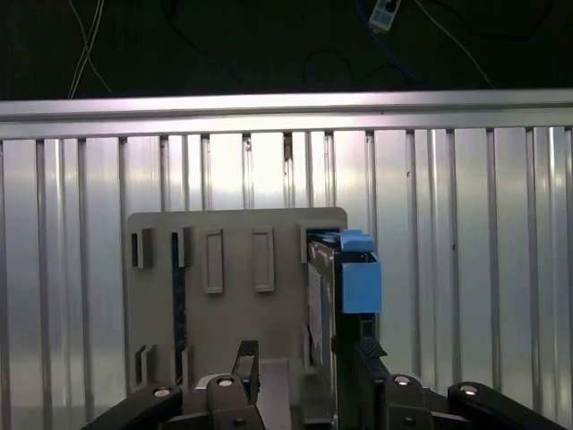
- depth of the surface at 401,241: 346mm
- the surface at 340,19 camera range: 1172mm
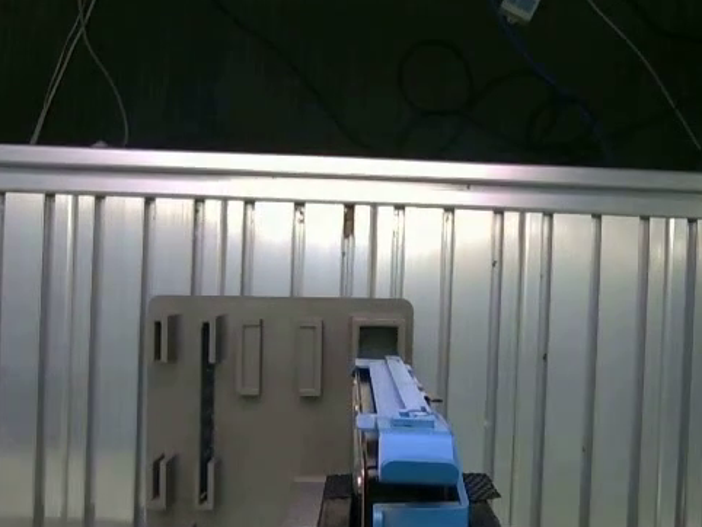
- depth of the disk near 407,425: 149mm
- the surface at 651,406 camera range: 455mm
